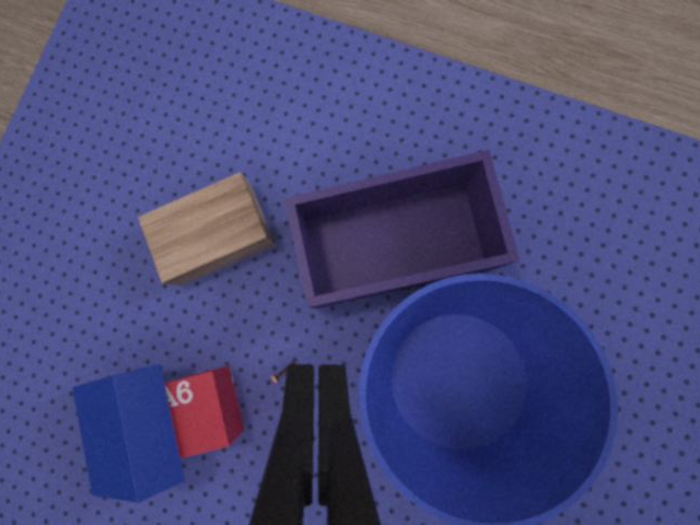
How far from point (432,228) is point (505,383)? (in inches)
4.7 in

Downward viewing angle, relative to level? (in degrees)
83 deg

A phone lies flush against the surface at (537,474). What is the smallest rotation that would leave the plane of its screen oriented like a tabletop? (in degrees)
76 deg

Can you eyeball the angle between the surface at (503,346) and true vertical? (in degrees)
90 deg

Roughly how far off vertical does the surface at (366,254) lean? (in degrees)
90 deg

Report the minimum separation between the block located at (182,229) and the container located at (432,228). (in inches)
0.8 in

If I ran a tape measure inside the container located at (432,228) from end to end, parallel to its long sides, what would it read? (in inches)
4.7 in

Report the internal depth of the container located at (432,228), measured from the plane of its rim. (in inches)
2.1 in

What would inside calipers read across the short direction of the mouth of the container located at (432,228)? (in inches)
2.4 in

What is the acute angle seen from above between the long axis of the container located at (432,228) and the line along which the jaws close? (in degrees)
13 deg

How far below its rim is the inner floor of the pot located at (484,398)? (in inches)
2.9 in

